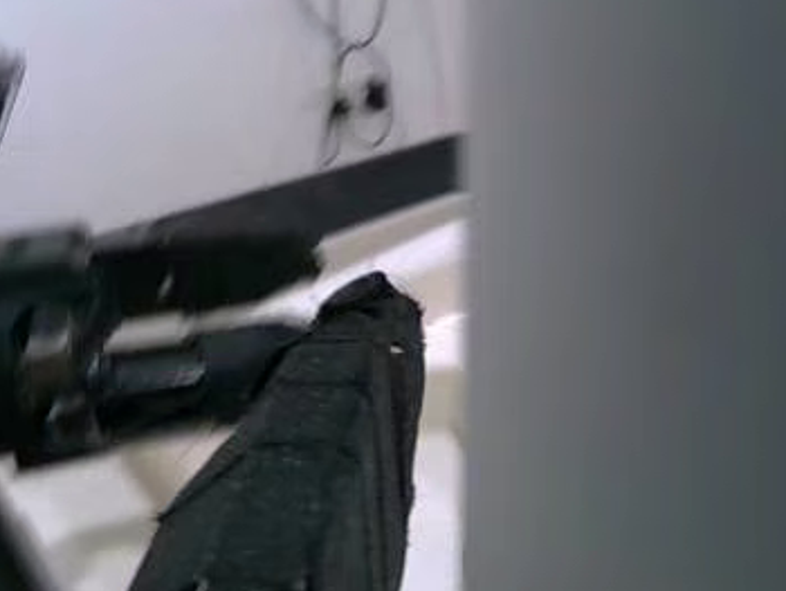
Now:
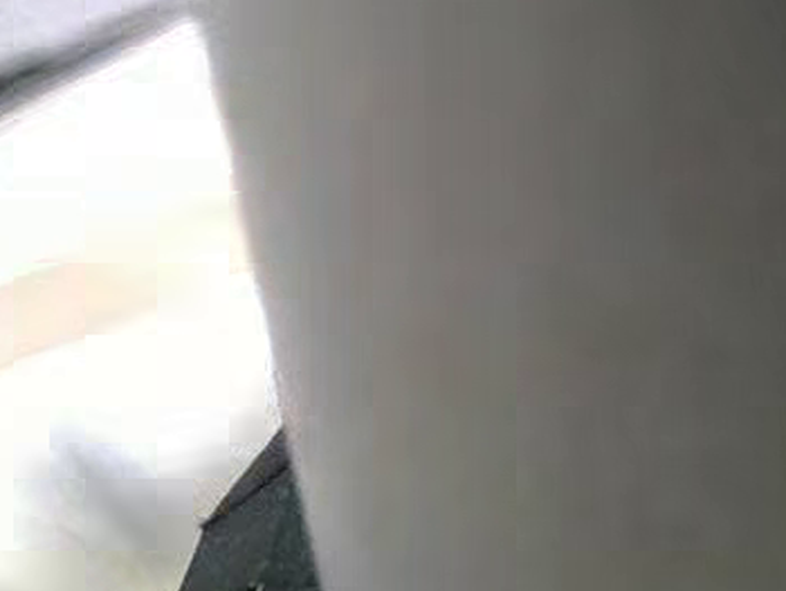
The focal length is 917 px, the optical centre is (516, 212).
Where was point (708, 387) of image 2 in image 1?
out of view
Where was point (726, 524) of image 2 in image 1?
out of view
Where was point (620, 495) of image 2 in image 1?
out of view
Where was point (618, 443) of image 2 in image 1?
out of view
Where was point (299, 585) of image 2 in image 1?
on the gripper
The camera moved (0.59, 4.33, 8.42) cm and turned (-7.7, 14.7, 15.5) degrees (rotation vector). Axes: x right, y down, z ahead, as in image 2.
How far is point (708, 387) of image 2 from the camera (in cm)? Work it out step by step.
In image 1: out of view, so can't triangulate
Estimated depth ≈ 5.0 cm
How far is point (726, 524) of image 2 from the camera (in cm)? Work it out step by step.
In image 1: out of view, so can't triangulate
Estimated depth ≈ 5.3 cm
